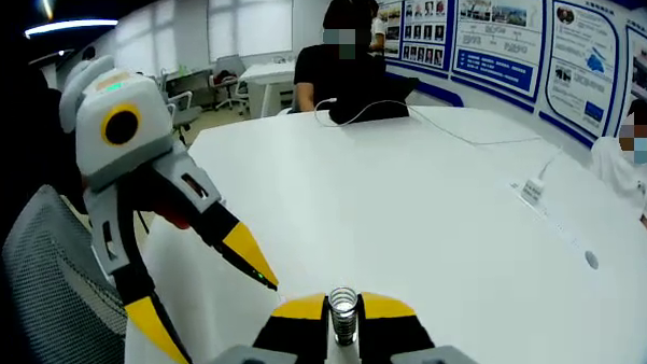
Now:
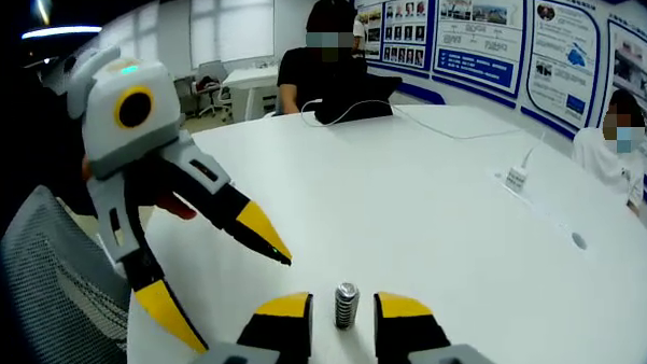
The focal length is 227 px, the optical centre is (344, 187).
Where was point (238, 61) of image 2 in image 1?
[256, 56]
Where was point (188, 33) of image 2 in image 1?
[206, 28]
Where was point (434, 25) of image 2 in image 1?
[453, 25]
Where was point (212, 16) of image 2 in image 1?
[230, 11]
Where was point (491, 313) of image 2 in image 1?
[495, 340]
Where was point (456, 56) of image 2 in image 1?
[476, 57]
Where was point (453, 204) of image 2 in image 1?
[467, 216]
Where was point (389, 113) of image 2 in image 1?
[405, 114]
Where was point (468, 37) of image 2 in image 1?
[488, 38]
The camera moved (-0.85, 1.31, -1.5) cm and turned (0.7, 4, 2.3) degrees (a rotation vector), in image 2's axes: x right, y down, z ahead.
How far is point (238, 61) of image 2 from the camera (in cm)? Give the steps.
Match in image 1: (256, 56)
Lens distortion: too large to triangulate
Depth ~ 348.7 cm
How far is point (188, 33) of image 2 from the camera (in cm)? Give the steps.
Match in image 1: (206, 28)
Lens distortion: too large to triangulate
Depth ~ 270.0 cm
